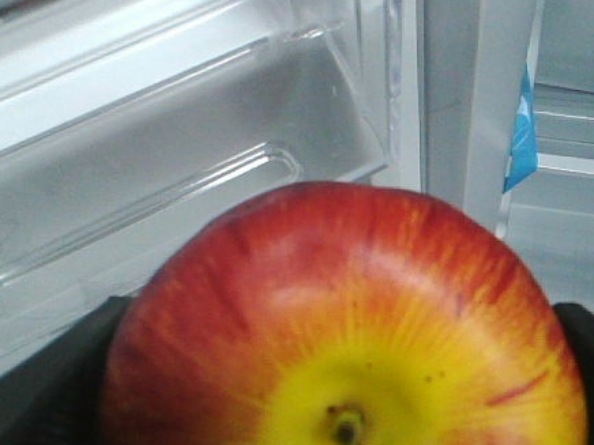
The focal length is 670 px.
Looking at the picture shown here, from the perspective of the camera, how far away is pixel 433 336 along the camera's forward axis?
86 millimetres

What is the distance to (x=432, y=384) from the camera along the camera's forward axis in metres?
0.086

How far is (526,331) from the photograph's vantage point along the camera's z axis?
0.090 m

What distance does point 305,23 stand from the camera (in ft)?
1.010

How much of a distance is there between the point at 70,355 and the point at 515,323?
6.0cm

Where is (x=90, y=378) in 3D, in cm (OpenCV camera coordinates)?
(-2.8, 2.1, 9.6)

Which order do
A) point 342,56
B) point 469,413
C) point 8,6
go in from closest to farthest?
1. point 469,413
2. point 8,6
3. point 342,56

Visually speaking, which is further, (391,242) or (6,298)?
(6,298)

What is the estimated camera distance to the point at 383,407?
0.087m

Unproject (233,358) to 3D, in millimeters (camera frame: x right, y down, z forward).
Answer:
(-8, 17, 87)

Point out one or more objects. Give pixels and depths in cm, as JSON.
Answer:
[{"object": "apple", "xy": [345, 366], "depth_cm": 8.7}]

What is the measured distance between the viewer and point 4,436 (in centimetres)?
7.7

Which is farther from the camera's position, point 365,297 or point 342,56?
point 342,56

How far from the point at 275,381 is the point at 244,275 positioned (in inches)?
0.55

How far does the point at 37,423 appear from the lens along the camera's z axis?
82 mm

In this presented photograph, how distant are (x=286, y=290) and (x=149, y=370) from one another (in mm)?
21

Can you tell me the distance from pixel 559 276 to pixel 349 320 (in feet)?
3.630

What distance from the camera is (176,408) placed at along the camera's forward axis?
0.290 feet
